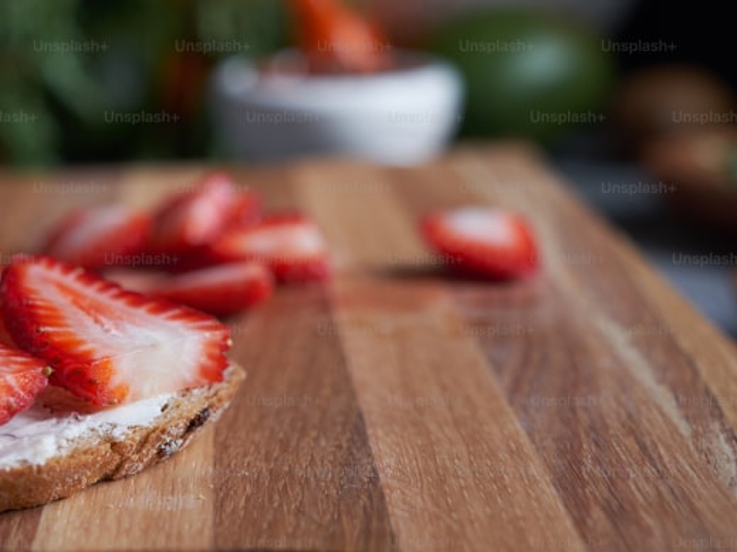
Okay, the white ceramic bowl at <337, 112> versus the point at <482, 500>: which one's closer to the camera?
the point at <482, 500>
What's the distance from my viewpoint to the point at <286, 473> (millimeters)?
486 millimeters
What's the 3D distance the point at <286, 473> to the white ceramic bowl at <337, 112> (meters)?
0.304 meters
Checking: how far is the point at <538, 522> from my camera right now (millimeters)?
461 millimeters
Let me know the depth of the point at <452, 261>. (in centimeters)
61.0 centimeters
